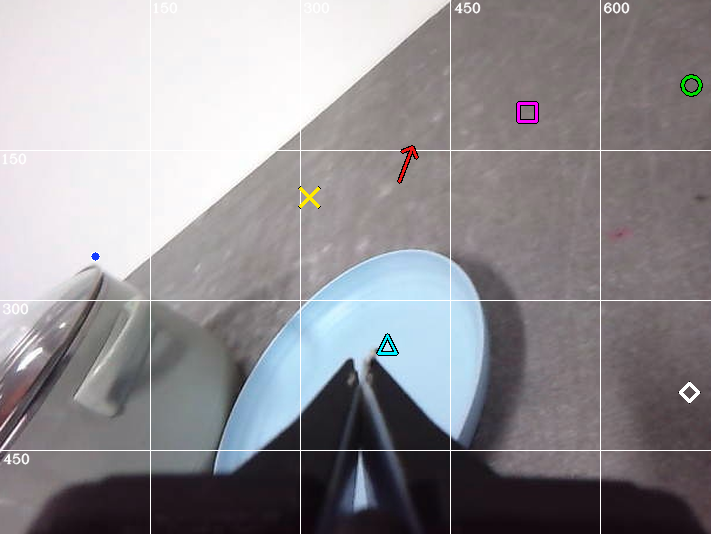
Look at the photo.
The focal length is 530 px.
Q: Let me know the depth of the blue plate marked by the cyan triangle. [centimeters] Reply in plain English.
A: The estimated depth of the blue plate marked by the cyan triangle from the camera is 33 centimeters.
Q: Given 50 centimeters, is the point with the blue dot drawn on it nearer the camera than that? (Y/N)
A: N.
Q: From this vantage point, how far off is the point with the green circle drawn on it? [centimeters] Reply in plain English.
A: The camera is separated from the point with the green circle drawn on it by 28 centimeters.
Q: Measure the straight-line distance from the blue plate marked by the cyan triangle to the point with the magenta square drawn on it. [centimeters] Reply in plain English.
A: The point with the magenta square drawn on it lies at a distance from the blue plate marked by the cyan triangle of about 20 centimeters.
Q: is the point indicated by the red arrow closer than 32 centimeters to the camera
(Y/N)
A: N.
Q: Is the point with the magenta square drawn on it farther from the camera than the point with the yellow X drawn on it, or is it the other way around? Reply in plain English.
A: Checking the point with the magenta square drawn on it against the point with the yellow X drawn on it, the farther from the camera turns out to be the point with the yellow X drawn on it.
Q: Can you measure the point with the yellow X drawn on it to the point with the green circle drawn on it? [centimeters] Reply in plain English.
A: The vector from the point with the yellow X drawn on it to the point with the green circle drawn on it has a length of 39 centimeters.
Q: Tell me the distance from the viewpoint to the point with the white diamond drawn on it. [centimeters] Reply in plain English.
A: In this image, the depth of the point with the white diamond drawn on it is roughly 19 centimeters.
